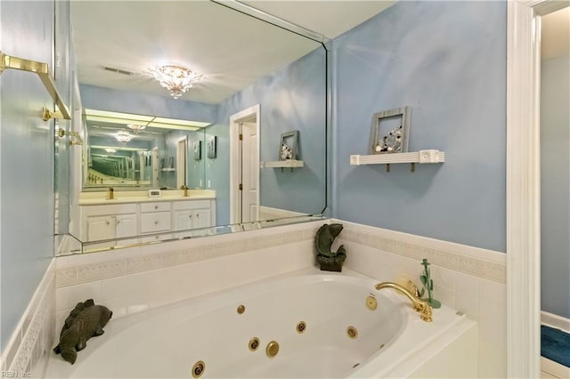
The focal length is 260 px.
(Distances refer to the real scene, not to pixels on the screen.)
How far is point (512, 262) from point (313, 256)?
47.0 inches

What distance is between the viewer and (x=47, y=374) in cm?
95

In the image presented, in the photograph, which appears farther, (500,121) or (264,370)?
(264,370)

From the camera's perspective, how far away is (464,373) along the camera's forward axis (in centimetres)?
121

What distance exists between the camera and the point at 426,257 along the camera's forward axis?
1534 mm

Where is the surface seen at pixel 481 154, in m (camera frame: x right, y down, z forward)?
(0.97, -0.17, 1.31)

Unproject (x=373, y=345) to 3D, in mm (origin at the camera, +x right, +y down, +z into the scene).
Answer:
(521, 919, 1555)

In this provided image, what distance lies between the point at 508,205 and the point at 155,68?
2225 mm

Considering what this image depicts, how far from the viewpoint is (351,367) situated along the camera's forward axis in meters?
1.59

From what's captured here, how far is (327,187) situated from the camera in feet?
7.20

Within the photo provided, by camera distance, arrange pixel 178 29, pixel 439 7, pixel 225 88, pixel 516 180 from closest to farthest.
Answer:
1. pixel 516 180
2. pixel 439 7
3. pixel 178 29
4. pixel 225 88

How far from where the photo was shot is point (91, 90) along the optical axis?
1592 mm

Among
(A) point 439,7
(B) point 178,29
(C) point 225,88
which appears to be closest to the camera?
(A) point 439,7

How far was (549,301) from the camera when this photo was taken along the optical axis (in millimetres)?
2195

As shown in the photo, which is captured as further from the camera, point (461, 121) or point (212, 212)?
point (212, 212)

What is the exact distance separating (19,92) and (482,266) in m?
1.88

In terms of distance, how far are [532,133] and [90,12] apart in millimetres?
2373

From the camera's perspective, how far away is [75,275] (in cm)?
121

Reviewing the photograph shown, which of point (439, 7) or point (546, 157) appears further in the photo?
point (546, 157)

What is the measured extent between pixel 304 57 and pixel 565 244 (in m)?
2.61

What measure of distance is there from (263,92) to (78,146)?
1372mm

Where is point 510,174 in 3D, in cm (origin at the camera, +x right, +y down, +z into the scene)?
(102, -7, 120)

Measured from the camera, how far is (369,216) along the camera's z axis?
1.87m
